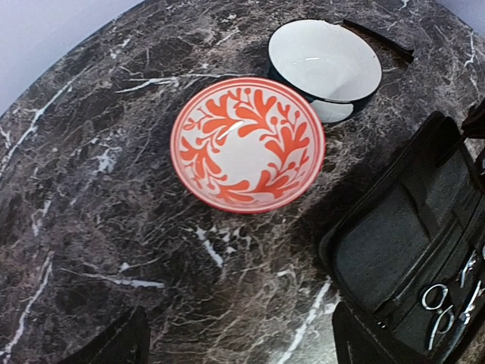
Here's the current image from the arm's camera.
how much do we translate the arm in the plane at right angles to the fingers to target the orange-patterned bowl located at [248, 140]
In centimetres, please. Positive means right and up.
0.7, 2.7
The orange-patterned bowl: still ahead of the fingertips after they advance 40 cm in the direction they face?
No.
how far is the black case located at [408, 239] in front of gripper along the direction its pointing
In centimetres, please.
9.6
can u tell if the black case located at [408, 239] is left or right of gripper
right
